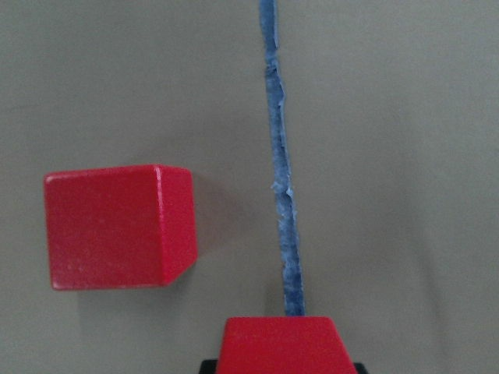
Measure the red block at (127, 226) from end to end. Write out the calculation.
Actual size ≈ 6.4 cm
Endpoints: (48, 232), (194, 222)
Size in the image = √((194 − 48)² + (232 − 222)²) = 146 px
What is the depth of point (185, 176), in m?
0.179
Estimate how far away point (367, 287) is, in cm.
18.1
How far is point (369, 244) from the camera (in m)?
0.181
